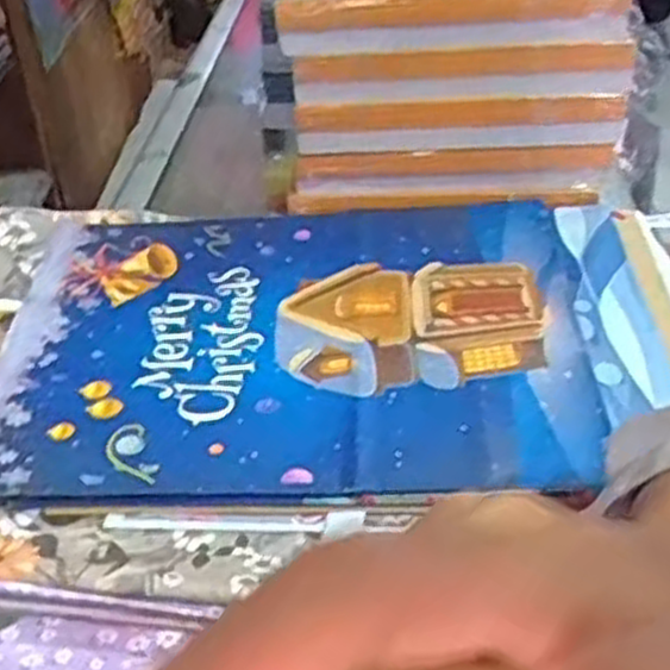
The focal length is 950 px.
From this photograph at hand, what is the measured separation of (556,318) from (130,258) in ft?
0.884

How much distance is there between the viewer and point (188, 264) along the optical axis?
606 millimetres

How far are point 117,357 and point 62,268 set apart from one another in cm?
10.5

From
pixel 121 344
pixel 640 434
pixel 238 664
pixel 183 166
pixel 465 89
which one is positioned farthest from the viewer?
pixel 183 166

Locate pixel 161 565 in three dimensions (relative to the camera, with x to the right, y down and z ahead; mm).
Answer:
(-77, 102, 419)

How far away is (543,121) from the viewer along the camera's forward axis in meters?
0.635

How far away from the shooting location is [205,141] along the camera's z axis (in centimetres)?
181.3

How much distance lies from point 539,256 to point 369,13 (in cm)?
18.3

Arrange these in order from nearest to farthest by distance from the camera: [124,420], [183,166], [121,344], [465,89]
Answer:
[124,420] < [121,344] < [465,89] < [183,166]

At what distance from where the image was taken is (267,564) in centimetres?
42.4

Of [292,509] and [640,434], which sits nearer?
[640,434]

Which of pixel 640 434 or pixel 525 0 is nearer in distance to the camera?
pixel 640 434

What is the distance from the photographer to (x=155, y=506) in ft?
1.467

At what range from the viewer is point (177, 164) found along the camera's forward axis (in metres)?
1.885

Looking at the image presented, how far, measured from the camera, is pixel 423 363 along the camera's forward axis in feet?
1.693

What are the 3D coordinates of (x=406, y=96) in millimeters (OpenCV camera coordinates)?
(47, -156, 625)

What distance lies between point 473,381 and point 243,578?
0.541 ft

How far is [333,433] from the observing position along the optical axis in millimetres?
472

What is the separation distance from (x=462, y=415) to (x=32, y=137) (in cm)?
206.9

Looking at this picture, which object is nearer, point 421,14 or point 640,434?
point 640,434

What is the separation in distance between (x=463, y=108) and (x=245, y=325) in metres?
0.206

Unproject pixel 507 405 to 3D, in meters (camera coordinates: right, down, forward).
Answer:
(0.086, 0.035, 0.484)

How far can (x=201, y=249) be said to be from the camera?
619 millimetres
